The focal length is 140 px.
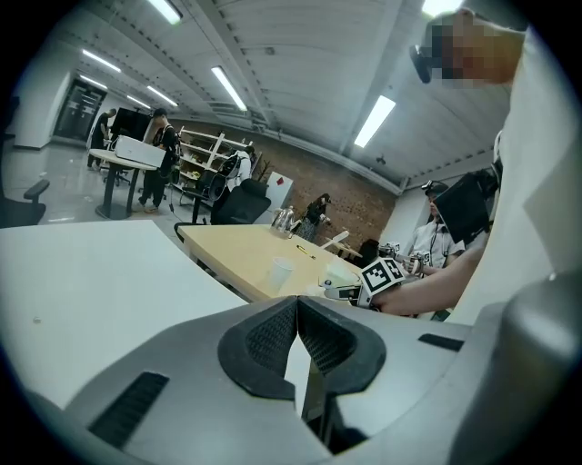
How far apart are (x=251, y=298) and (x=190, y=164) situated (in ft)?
15.981

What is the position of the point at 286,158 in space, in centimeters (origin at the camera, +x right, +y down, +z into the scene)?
(-20.9, -196.3, 349.7)

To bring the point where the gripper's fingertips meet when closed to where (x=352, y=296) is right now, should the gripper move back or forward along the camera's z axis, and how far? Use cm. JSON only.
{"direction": "forward", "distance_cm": 20.2}

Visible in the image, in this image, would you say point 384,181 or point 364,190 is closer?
point 384,181

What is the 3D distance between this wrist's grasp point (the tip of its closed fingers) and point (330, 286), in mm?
462

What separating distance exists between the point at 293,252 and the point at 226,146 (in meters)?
3.938

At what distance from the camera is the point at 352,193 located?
333.3cm

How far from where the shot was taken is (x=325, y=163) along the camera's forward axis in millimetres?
3383

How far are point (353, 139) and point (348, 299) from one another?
3256 mm

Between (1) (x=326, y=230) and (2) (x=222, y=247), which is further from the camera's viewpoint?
(1) (x=326, y=230)

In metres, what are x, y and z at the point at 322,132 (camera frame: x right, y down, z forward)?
(0.650, -2.310, 2.798)

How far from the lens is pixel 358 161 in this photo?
3250mm

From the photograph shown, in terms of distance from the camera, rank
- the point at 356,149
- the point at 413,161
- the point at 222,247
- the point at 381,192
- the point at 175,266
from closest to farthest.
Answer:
the point at 175,266
the point at 222,247
the point at 413,161
the point at 356,149
the point at 381,192

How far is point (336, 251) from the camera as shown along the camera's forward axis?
10.270ft

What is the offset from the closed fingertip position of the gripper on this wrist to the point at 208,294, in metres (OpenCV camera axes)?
(-0.188, 0.082, 0.136)

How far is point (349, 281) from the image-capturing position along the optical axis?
0.508 meters

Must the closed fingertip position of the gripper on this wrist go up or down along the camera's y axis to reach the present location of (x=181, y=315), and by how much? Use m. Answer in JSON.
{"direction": "down", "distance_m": 0.091}

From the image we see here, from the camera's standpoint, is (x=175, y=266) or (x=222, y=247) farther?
(x=222, y=247)

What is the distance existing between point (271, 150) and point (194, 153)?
8.042ft

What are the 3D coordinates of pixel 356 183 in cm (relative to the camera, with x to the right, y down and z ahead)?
(161.4, -123.2, 329.4)

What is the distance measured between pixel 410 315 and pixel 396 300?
0.155 feet

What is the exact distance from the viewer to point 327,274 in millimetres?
518

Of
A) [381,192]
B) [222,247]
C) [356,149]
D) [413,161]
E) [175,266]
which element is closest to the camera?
[175,266]

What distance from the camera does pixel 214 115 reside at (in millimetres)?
3319

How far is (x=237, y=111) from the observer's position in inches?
109.61

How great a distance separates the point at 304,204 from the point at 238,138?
2.912m

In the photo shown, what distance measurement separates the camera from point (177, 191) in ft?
10.400
